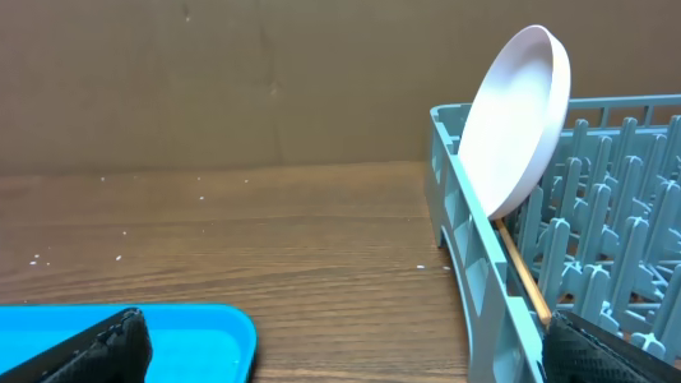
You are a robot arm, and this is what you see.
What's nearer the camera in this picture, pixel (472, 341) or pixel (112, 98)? pixel (472, 341)
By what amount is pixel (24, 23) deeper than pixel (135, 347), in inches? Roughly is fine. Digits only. 19
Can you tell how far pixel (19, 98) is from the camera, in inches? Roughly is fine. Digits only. 25
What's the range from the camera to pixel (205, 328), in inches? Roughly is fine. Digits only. 14
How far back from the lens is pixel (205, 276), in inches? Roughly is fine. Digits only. 17
